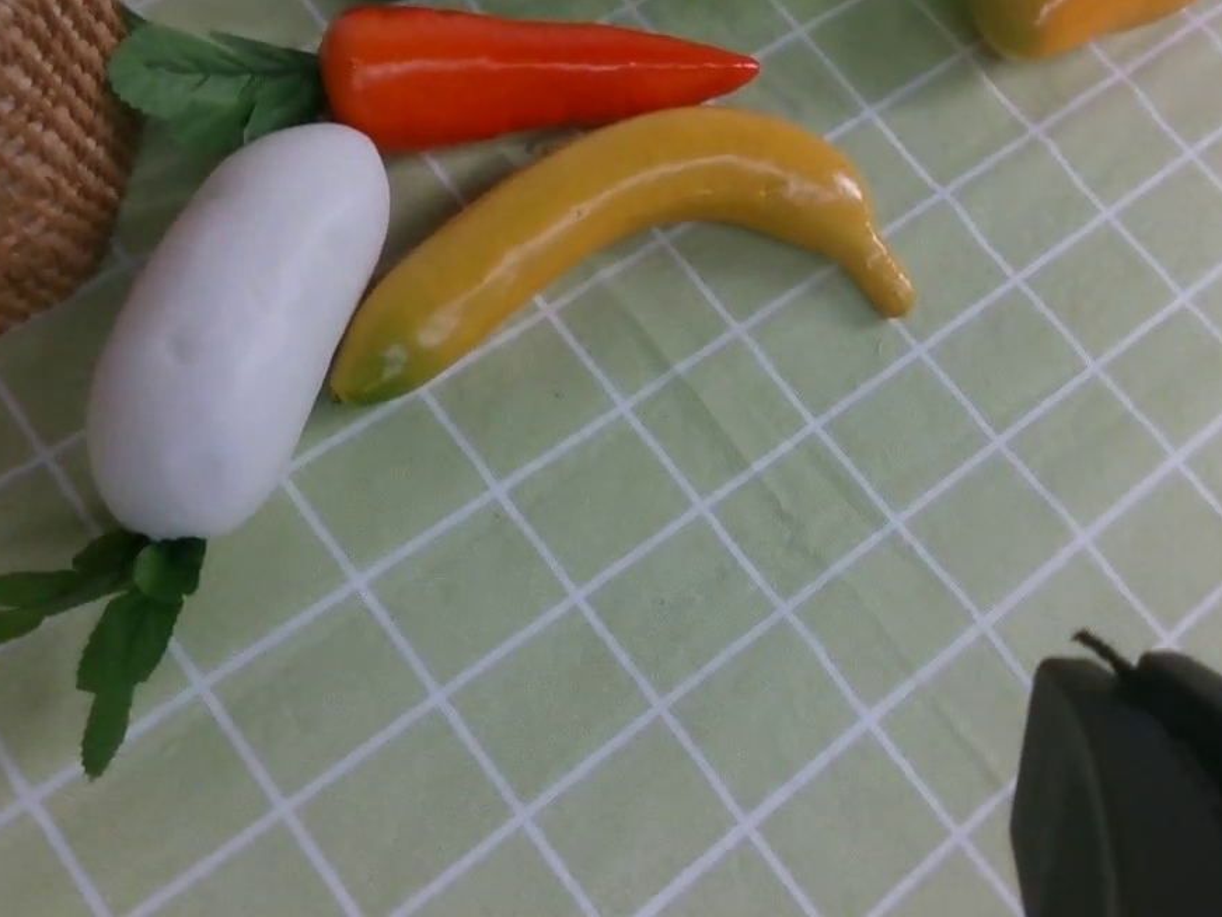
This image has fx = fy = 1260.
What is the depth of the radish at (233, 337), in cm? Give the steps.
Real size ≈ 14.4 cm
Endpoints: (71, 607), (357, 131)
Size in pixels = √((357 - 71)² + (607 - 131)²) = 555 px
Depth = focal length · real size / size in pixels = 1260 · 14.4 / 555 = 32.7 cm
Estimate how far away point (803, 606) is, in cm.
38.3
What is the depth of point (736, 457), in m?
0.398
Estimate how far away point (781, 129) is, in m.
0.398
